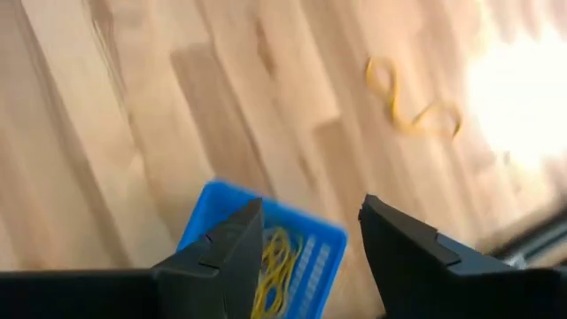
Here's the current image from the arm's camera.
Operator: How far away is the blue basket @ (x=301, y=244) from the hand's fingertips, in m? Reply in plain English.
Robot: Straight-line range from the fingertips to the blue basket @ (x=301, y=244): 0.164 m.
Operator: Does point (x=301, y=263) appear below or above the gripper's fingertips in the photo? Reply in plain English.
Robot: Point (x=301, y=263) appears below the gripper's fingertips in the photo.
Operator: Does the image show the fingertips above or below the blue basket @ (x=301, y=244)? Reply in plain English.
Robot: In the image, the fingertips are above the blue basket @ (x=301, y=244).
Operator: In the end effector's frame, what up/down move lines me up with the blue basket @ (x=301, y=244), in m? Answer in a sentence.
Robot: The up/down offset of the blue basket @ (x=301, y=244) from the tool axis, in the gripper's frame, is 0.108 m down.
